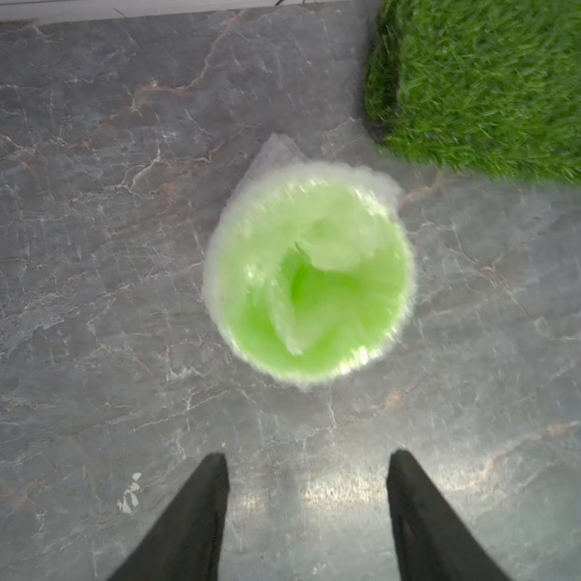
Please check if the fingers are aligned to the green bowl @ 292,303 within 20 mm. Yes.
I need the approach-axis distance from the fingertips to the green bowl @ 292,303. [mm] 79 mm.
